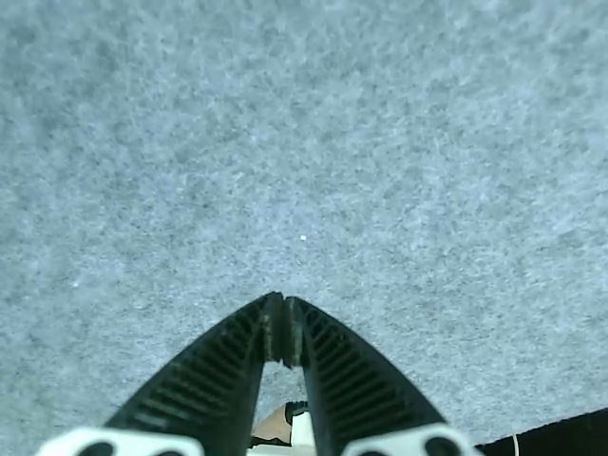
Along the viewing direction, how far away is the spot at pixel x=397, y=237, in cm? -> Its depth is about 15.9cm.
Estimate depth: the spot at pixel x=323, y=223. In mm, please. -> I'd estimate 158mm.
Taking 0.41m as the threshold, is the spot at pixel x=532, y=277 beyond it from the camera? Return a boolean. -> false
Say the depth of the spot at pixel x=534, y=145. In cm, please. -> Looks like 13.7cm.
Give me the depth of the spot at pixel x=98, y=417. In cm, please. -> The depth is 23.4cm.
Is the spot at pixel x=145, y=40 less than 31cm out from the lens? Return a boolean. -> true
